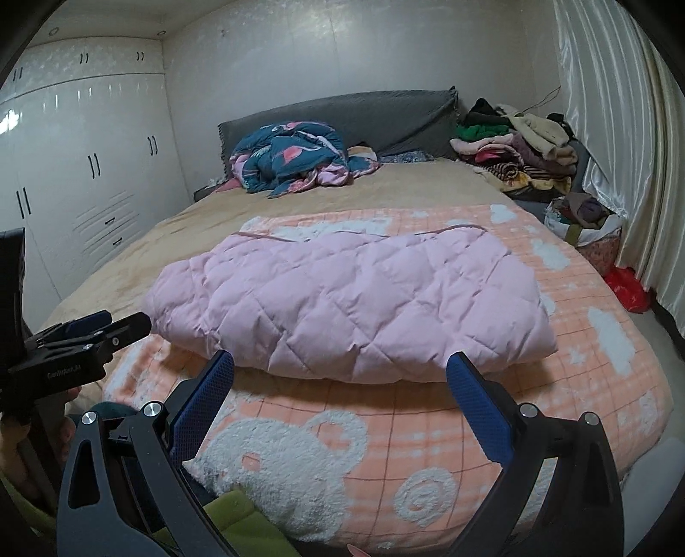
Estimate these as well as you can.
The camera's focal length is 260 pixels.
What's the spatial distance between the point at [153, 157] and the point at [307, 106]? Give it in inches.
65.8 in.
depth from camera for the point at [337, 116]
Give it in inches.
74.8 in.
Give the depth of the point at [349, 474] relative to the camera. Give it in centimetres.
21.6 cm.
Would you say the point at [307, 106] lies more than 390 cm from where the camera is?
No.
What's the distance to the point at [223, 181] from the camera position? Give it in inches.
90.5 in.
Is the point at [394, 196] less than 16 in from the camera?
No.
